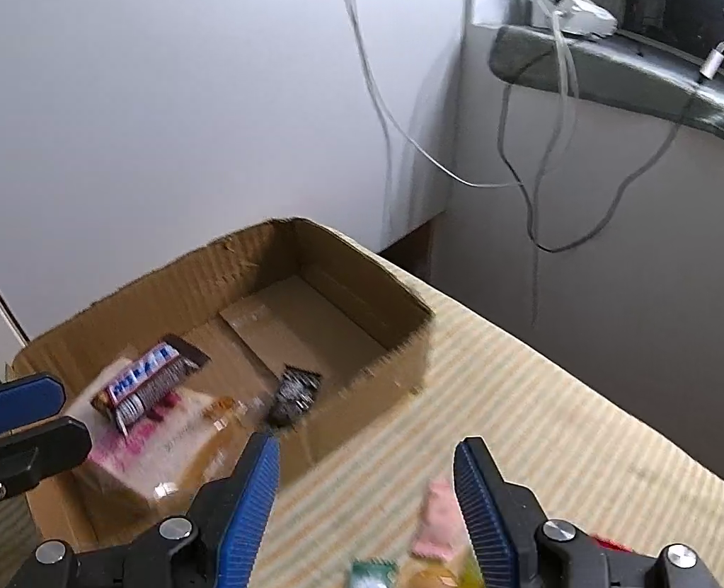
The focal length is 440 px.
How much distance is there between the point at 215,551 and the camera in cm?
6.7

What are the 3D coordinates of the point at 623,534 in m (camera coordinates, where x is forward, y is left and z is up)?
(0.203, -0.162, -0.144)

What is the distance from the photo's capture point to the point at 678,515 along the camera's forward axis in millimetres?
204

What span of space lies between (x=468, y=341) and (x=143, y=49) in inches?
13.47

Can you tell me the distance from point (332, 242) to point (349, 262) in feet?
0.07

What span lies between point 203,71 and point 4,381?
0.31 metres

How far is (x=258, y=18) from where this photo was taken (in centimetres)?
32.6

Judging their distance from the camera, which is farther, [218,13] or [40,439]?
[218,13]

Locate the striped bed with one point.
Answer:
(607, 398)

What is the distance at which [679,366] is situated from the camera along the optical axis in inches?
20.58

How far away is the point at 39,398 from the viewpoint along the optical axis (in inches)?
5.24

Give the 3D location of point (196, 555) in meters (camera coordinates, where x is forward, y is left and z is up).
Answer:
(0.068, 0.032, -0.049)

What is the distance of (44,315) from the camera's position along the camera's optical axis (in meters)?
0.30

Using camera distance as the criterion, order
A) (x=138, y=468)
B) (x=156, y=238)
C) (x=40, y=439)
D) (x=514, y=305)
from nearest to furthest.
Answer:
(x=40, y=439)
(x=138, y=468)
(x=156, y=238)
(x=514, y=305)

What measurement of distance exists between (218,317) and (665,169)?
1.743 ft

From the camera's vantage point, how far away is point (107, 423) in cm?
22.3

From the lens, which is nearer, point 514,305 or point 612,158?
point 612,158

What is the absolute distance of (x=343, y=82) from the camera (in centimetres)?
43.9
